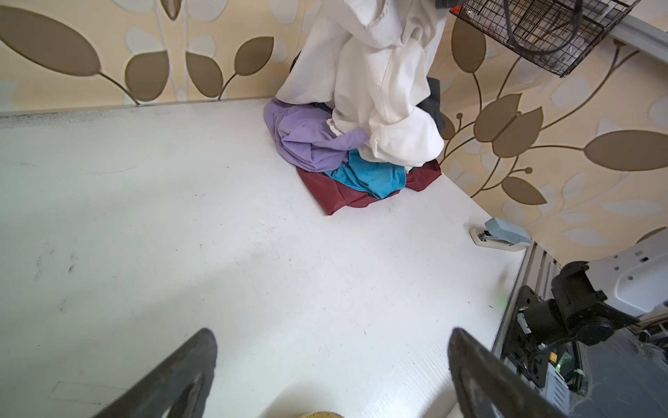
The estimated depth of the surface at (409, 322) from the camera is 0.361 m.
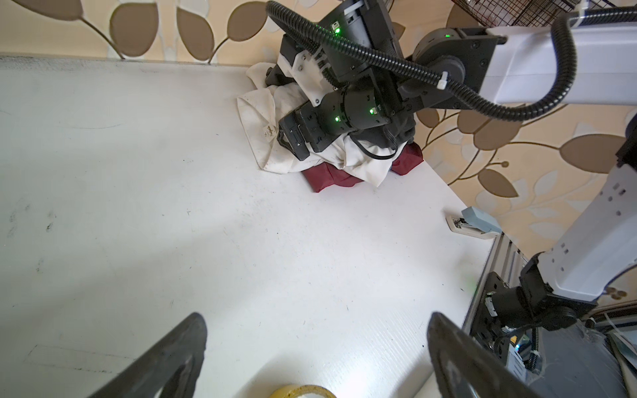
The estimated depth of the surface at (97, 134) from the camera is 0.303 m.
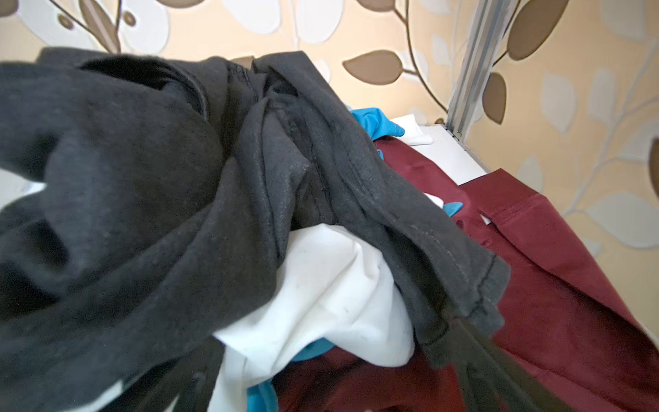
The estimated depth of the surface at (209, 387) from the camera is 0.084 m.
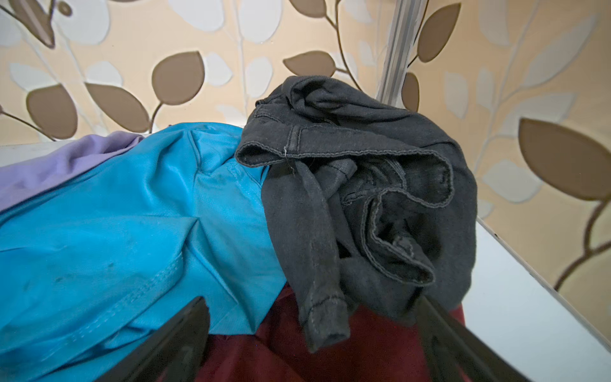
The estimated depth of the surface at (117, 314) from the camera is 0.125 m.
